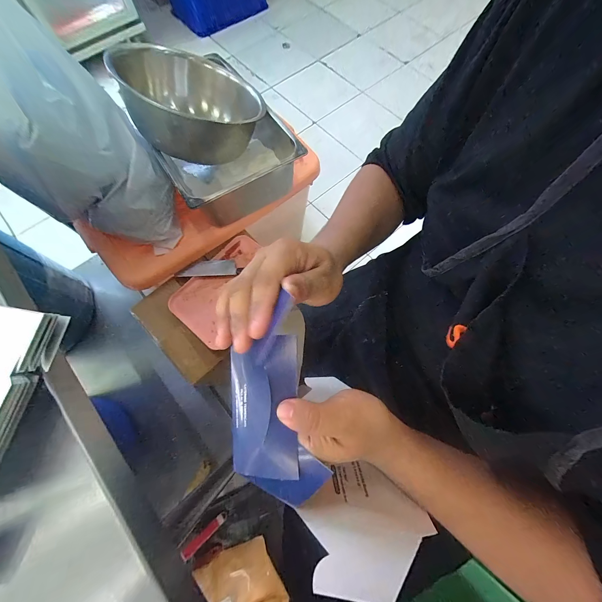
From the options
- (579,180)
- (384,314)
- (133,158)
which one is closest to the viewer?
(579,180)

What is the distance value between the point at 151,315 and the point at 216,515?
1.979 feet

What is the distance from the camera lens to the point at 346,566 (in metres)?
0.171

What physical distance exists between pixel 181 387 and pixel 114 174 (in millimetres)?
708

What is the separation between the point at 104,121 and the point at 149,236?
0.844ft

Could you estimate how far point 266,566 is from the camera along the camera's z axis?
0.690m

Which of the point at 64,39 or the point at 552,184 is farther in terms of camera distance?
the point at 64,39

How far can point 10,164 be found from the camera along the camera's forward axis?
19.64 inches

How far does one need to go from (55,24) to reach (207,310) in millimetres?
2330

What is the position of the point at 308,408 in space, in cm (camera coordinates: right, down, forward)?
(0.6, 8.0, 18.8)

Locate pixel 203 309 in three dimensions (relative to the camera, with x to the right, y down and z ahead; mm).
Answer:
(-269, 24, 709)

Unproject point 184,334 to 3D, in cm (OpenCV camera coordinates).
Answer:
(-32.0, 9.2, 70.5)

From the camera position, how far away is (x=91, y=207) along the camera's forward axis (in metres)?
0.628

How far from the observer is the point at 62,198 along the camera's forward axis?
1.927ft

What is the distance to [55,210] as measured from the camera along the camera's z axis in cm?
61.7

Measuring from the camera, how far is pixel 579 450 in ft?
0.528

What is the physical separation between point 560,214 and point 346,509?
270 millimetres

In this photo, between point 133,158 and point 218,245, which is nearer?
point 133,158

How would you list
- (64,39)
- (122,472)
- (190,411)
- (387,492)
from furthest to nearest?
(64,39)
(190,411)
(122,472)
(387,492)

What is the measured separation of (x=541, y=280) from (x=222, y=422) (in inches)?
36.53

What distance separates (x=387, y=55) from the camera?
71.26 inches

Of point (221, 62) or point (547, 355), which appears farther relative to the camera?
point (221, 62)

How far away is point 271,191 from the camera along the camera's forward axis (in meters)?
0.711
